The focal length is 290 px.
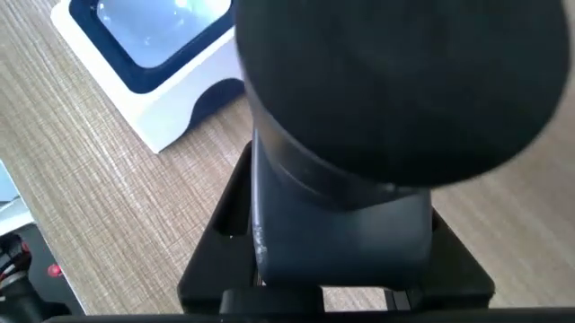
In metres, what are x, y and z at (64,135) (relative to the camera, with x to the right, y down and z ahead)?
(-0.162, -0.018, 0.211)

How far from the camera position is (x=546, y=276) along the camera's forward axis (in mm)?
189

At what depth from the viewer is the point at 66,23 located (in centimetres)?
17.5

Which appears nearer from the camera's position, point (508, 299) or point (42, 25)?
point (508, 299)

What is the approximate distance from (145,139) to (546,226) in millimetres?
272

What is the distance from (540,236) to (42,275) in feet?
2.940

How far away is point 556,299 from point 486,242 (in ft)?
0.167

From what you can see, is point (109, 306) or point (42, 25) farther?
point (42, 25)

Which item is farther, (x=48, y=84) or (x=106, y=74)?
(x=48, y=84)

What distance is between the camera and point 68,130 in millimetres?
212

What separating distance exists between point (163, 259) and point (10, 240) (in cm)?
79.4

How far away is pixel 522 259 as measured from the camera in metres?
0.192

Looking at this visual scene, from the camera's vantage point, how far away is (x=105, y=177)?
20.2 centimetres

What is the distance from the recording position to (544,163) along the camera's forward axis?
212 mm

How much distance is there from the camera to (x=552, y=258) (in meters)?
0.193

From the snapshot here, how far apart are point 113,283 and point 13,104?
15.6cm

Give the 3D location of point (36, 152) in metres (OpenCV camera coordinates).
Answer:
(-0.179, -0.006, 0.207)

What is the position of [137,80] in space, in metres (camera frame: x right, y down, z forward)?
(-0.084, -0.045, 0.162)

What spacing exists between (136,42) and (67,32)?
0.145 feet

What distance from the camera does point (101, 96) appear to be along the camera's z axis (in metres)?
0.220

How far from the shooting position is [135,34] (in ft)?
0.571
